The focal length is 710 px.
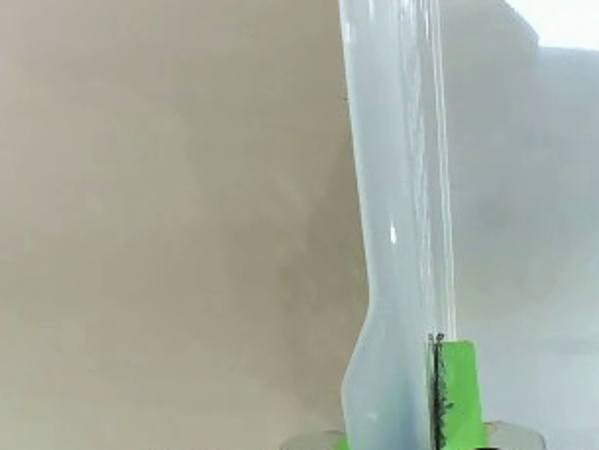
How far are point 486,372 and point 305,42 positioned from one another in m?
0.104

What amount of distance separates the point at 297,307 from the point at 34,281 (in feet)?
0.271

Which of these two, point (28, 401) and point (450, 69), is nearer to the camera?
point (450, 69)

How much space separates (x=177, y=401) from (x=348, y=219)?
8.6 centimetres

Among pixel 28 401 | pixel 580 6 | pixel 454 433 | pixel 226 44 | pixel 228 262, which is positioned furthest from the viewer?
pixel 28 401

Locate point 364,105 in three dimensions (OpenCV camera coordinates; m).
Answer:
(0.011, -0.020, 0.120)

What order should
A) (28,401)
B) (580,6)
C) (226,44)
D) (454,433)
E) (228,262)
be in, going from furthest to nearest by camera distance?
(28,401) > (228,262) > (226,44) > (580,6) > (454,433)

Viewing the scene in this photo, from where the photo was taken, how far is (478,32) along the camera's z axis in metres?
0.153

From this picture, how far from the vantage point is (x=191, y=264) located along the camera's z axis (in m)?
0.200

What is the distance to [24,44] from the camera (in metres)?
0.179

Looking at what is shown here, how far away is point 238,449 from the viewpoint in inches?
8.97

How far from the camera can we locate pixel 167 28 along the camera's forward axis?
0.172m

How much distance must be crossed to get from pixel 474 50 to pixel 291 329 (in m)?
0.095

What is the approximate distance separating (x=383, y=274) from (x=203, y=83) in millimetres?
77

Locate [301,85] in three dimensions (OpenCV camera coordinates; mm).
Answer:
(0, -34, 173)

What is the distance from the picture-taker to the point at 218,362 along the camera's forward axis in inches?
8.40

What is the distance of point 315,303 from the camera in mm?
199

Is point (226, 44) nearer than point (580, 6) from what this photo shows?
No

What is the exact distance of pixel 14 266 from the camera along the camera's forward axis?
8.29 inches

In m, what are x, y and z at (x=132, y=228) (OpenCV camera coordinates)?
(-0.047, 0.001, 0.198)

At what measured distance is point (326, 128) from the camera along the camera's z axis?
0.177 metres

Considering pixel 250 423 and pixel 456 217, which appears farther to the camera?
pixel 250 423
